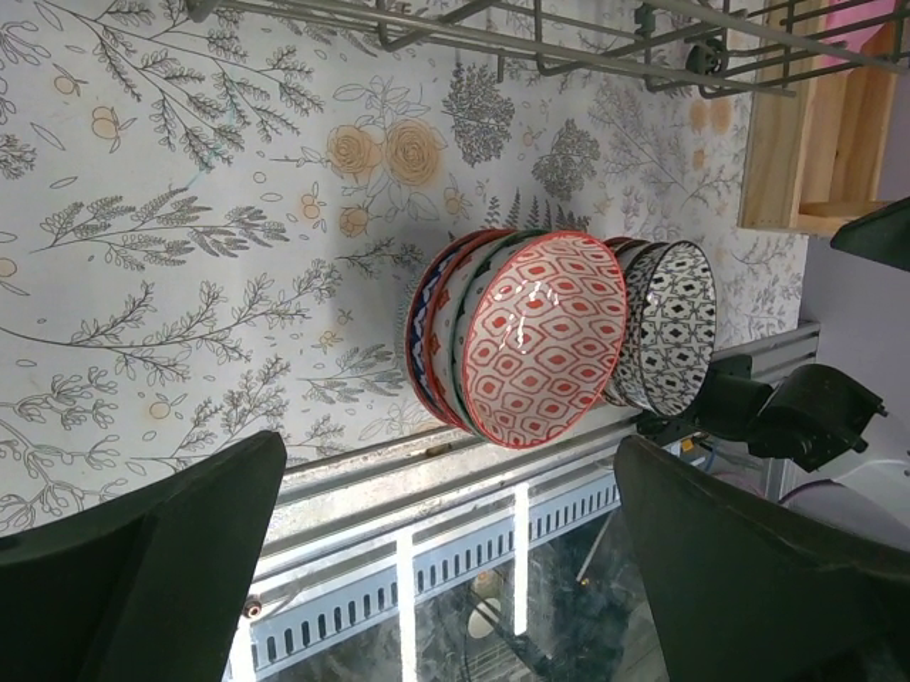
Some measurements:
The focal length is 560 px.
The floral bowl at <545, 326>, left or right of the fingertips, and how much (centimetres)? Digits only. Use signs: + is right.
5.7
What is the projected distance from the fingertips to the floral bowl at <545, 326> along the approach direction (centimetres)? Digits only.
14.7
